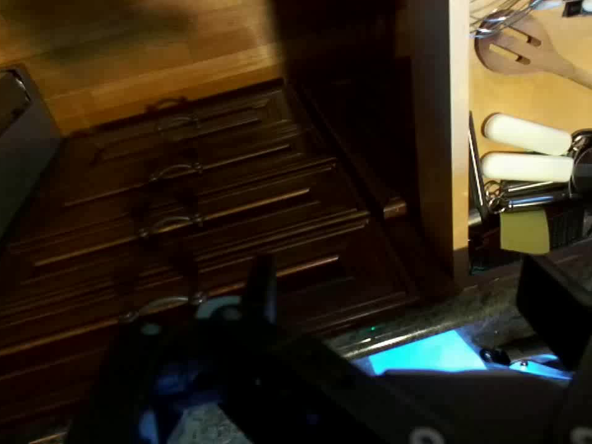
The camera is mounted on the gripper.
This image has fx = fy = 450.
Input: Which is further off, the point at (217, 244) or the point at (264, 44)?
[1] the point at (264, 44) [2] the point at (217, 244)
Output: [1]
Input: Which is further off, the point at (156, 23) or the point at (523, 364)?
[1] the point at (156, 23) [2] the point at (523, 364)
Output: [1]
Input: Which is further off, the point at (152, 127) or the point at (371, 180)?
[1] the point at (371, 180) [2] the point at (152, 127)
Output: [2]
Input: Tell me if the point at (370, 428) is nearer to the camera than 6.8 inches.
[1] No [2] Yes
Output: [2]
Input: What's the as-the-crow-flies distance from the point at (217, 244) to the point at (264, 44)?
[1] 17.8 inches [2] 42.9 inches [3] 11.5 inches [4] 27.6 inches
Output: [4]
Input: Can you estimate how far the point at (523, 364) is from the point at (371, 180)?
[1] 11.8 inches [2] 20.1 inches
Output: [1]
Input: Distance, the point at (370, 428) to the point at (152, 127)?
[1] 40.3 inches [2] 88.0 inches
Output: [1]
